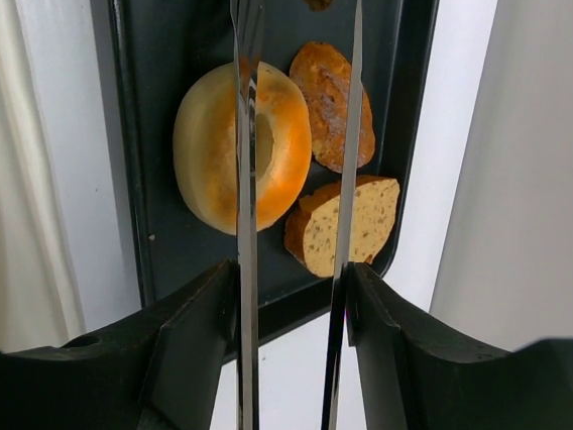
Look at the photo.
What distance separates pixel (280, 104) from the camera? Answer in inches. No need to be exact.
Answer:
8 in
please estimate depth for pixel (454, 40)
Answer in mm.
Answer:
365 mm
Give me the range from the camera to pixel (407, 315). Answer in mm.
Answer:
91 mm
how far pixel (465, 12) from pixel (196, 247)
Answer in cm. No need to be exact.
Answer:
33 cm
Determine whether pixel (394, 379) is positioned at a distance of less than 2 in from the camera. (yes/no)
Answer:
no
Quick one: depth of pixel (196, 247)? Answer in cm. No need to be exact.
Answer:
26 cm
